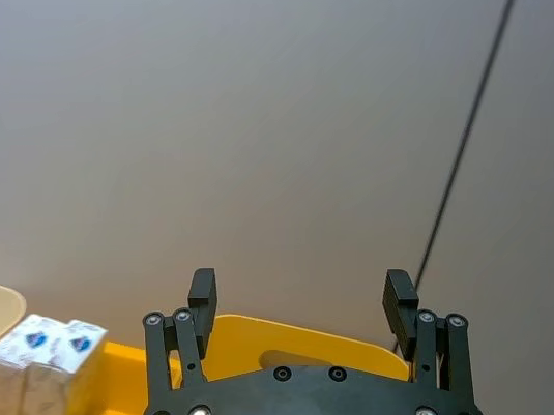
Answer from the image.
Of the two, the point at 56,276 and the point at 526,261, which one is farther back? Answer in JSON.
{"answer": "point at 56,276"}
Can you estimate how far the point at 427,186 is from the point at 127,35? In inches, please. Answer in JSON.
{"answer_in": 11.5}
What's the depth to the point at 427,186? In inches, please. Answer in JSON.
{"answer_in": 14.1}
